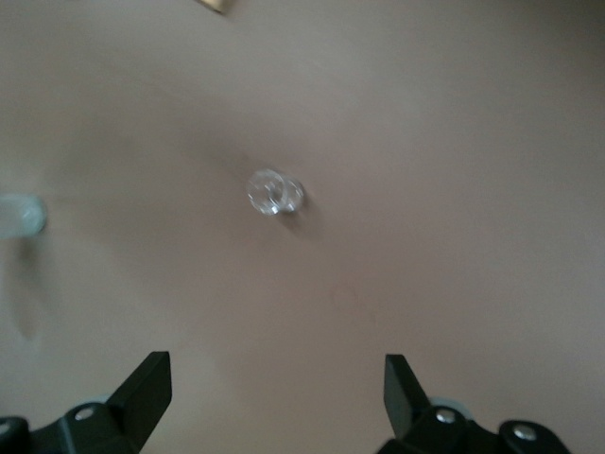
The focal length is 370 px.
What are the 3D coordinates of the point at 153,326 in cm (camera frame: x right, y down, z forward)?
(-23.7, 15.4, 57.2)

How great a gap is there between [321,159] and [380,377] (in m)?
0.28

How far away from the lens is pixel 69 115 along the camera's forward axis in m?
0.60

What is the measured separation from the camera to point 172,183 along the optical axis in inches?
21.20

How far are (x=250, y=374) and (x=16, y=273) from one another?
1.675ft

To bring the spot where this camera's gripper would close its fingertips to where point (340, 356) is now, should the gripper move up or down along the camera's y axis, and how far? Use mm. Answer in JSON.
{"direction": "down", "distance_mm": 102}

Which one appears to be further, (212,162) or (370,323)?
(212,162)

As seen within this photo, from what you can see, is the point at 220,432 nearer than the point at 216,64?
No

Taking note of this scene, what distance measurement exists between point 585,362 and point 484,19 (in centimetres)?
37.1

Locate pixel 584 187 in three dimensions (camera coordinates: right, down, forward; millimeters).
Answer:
(278, -41, 361)

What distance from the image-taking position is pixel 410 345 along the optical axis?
432 millimetres

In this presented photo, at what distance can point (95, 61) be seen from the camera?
577 millimetres

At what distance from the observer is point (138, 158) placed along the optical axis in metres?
0.56

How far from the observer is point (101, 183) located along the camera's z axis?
1.934 feet

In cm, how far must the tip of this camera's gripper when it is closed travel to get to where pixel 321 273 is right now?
30.3

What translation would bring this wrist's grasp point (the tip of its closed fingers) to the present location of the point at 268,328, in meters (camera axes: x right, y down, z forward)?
(-0.038, 0.077, 0.335)

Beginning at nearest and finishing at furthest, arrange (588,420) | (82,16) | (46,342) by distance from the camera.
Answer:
(588,420) → (82,16) → (46,342)

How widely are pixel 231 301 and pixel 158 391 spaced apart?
1.266 feet

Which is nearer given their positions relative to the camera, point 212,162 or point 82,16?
point 212,162

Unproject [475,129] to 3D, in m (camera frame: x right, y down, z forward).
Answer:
(0.184, -0.107, 0.391)

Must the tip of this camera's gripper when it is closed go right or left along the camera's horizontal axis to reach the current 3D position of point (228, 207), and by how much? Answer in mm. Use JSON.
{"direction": "left", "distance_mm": 95}

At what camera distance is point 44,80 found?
24.40 inches

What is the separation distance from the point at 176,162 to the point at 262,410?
37.7 cm

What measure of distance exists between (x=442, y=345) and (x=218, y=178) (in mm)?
358

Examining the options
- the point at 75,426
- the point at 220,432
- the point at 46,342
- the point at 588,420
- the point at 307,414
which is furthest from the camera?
the point at 46,342

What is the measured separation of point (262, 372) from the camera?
1.664ft

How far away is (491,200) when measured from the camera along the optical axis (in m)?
0.39
